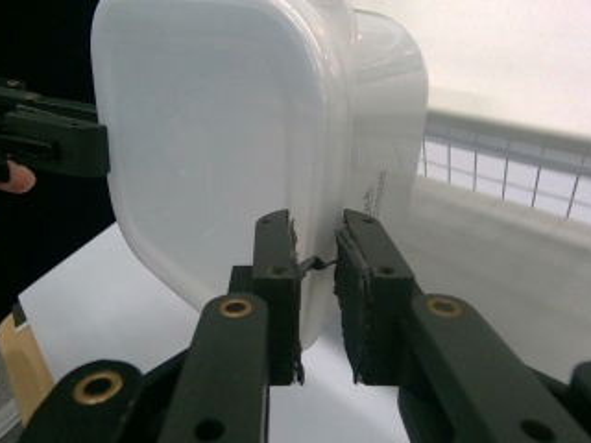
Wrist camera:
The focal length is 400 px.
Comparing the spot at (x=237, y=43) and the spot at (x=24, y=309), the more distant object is the spot at (x=24, y=309).
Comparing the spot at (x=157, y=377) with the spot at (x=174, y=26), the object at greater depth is the spot at (x=174, y=26).
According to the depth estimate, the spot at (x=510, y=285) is 0.30 m from the camera.
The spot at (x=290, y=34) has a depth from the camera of 0.10 m.
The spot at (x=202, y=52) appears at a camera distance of 0.12 m.
